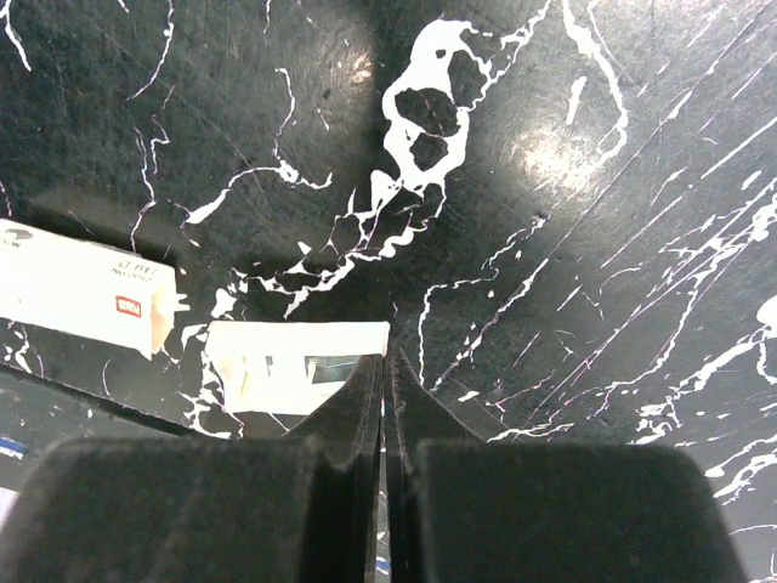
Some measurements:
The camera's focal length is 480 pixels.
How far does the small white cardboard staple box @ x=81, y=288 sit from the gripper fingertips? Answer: 9.8cm.
